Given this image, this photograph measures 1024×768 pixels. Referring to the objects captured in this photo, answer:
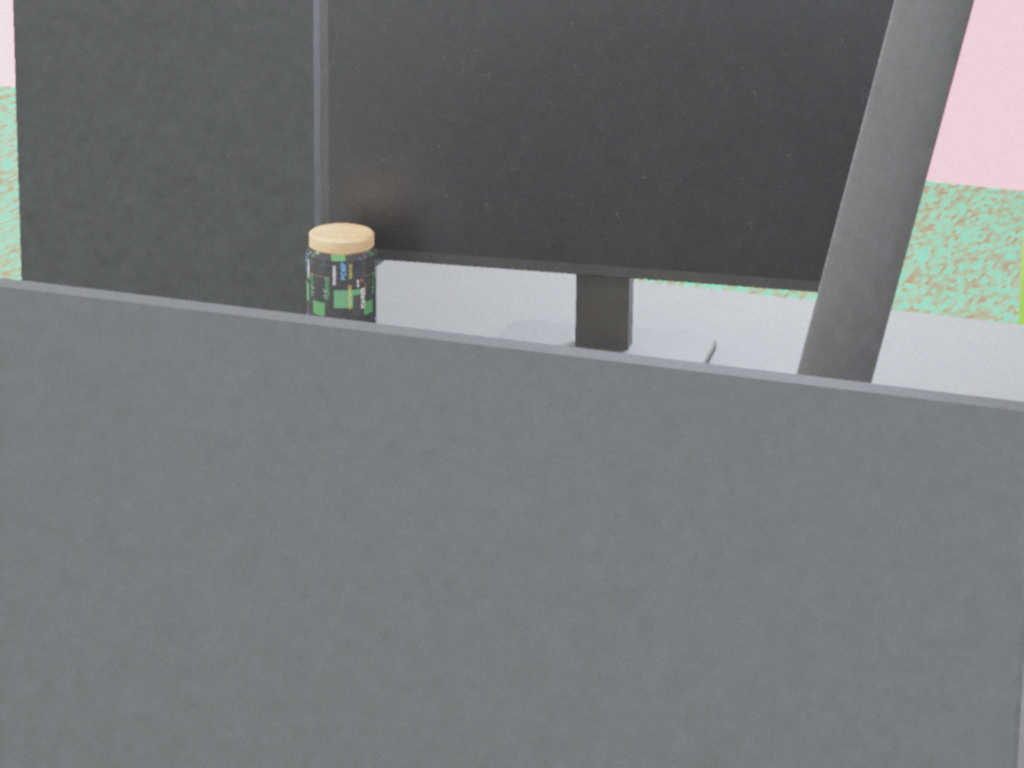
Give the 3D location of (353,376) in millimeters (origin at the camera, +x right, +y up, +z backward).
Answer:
(-116, 5, -2688)

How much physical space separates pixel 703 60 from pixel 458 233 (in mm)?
314

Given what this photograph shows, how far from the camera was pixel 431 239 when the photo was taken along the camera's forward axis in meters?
3.73

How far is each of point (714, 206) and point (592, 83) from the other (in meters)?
0.17

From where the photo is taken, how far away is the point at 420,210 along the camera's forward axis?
372.6 centimetres

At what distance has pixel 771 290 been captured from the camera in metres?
7.04

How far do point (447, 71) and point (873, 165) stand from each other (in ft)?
2.28

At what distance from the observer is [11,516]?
2825 millimetres

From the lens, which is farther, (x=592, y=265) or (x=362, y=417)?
(x=592, y=265)

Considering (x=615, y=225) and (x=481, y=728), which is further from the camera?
(x=615, y=225)

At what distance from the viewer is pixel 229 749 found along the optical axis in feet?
9.26

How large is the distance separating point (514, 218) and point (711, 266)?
206mm

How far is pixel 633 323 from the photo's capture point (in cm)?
385.5

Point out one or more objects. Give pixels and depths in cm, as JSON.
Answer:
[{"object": "jar", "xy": [342, 273], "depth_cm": 365.2}]

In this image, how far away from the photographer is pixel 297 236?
428.3 centimetres

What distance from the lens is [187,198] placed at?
4.32 metres

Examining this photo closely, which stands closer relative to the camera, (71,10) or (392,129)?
(392,129)

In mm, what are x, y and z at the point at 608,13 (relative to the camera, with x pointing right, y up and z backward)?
(95, 365, -3619)
